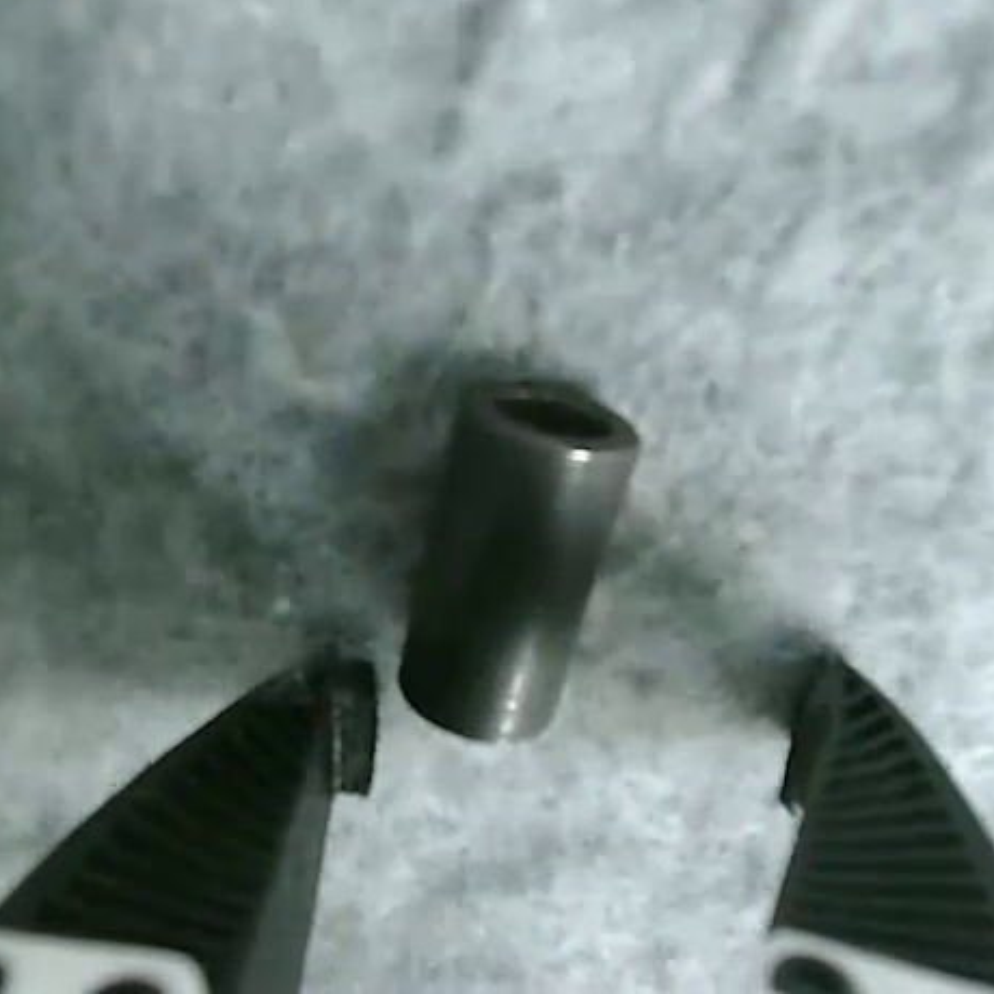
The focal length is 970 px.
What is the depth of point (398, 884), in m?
0.149
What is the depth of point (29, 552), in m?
0.126
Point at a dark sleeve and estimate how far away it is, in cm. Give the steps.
Location: (515, 552)
Endpoints: (454, 731), (563, 382)
Apparent size = √((563 − 454)² + (731 − 382)²) = 366 px
Real size ≈ 4.3 cm
Distance from the camera = focal length × real size ÷ apparent size = 970 × 4.3 ÷ 366 = 11.4 cm
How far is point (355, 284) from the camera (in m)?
0.109
